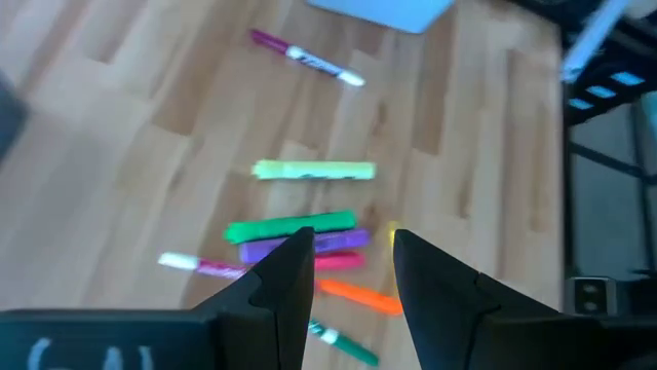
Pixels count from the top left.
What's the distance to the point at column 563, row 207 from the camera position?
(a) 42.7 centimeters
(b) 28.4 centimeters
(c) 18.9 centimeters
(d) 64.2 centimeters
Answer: (a) 42.7 centimeters
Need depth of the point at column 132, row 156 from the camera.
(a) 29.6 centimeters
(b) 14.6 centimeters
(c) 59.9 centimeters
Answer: (a) 29.6 centimeters
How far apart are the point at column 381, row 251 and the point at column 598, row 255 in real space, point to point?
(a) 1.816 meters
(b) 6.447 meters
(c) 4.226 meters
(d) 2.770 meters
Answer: (a) 1.816 meters
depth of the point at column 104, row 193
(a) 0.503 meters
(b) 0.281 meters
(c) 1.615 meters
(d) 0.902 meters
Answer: (b) 0.281 meters
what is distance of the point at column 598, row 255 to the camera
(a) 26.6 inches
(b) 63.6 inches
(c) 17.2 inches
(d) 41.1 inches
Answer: (b) 63.6 inches
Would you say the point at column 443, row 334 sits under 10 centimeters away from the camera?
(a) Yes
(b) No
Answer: (a) Yes
